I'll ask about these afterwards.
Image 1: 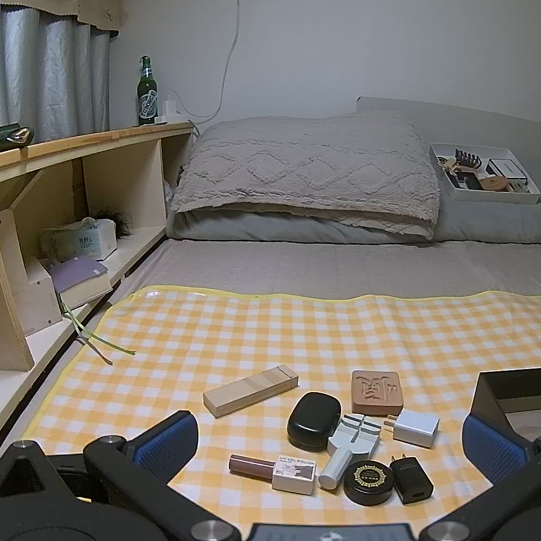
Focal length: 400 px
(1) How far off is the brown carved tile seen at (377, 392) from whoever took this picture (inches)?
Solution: That's 19.9 inches.
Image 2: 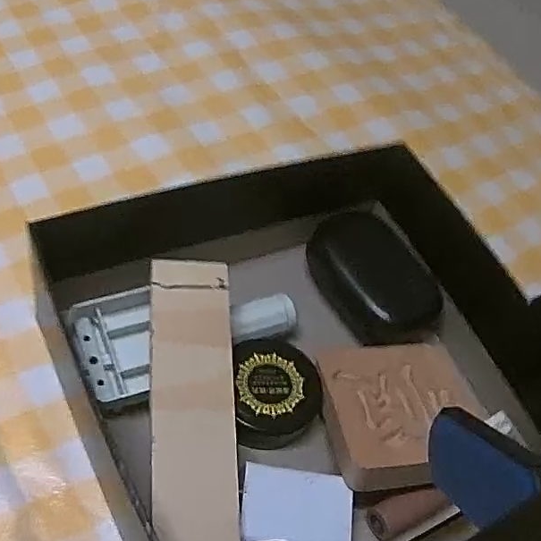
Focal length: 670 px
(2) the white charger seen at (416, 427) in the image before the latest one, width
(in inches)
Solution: About 1.5 inches.
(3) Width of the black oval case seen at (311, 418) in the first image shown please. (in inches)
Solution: 2.1 inches wide.
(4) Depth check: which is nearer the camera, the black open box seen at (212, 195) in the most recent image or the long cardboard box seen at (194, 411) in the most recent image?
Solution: The long cardboard box is nearer.
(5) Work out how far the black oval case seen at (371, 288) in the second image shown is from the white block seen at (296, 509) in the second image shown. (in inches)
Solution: My estimate is 4.7 inches.
